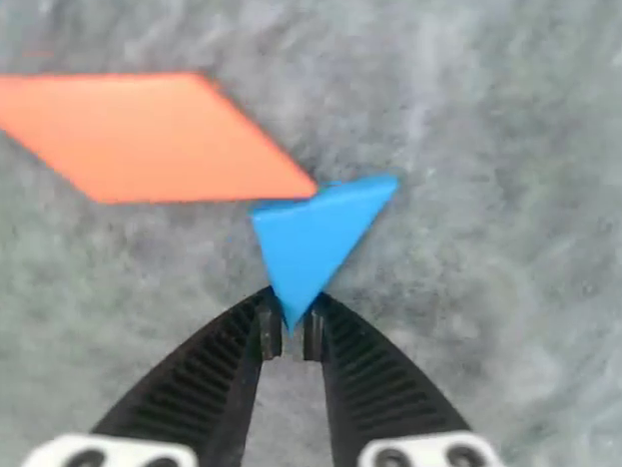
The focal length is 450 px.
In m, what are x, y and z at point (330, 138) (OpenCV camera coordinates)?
(0.005, -0.023, 0.109)

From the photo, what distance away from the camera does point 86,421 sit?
0.465 ft

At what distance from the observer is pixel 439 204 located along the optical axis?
4.73 inches

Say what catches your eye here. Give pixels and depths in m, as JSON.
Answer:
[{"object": "orange parallelogram", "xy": [141, 138], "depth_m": 0.096}, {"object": "blue triangle", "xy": [318, 233], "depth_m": 0.108}, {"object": "grey mat", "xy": [489, 293], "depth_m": 0.136}]

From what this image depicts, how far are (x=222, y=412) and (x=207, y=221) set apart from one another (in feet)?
0.16

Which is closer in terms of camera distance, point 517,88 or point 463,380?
point 517,88

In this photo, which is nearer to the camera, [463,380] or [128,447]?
[128,447]

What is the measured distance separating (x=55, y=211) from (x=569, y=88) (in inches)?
5.02

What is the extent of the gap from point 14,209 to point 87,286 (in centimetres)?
2.6

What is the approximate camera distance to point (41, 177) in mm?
106

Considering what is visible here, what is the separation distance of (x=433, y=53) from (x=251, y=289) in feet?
0.25

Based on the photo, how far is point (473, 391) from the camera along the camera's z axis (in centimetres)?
15.4

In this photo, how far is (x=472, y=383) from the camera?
15.2 cm

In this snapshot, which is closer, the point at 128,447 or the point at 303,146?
the point at 128,447

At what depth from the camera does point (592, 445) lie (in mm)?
172

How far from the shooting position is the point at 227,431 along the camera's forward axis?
84mm

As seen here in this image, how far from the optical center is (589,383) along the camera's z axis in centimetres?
15.7

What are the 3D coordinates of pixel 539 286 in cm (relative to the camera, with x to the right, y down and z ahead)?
(6.8, 1.6, 13.6)
